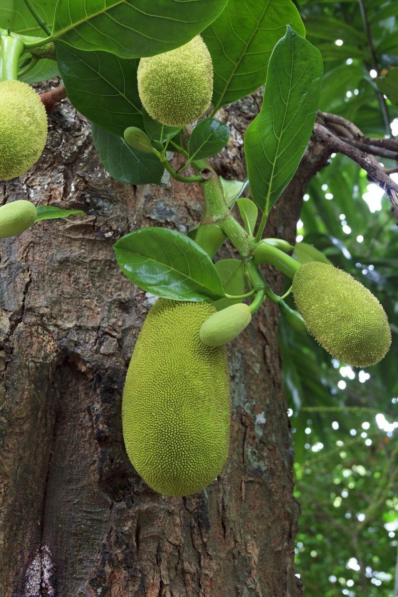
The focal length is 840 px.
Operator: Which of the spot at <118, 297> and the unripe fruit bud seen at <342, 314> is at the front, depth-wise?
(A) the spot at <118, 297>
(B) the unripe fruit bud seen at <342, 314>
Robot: (B) the unripe fruit bud seen at <342, 314>
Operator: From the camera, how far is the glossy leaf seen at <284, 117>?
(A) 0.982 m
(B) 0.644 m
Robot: (A) 0.982 m
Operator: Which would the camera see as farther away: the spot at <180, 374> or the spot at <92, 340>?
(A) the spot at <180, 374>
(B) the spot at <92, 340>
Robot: (B) the spot at <92, 340>
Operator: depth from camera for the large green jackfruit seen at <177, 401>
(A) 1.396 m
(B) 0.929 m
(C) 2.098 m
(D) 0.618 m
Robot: (B) 0.929 m
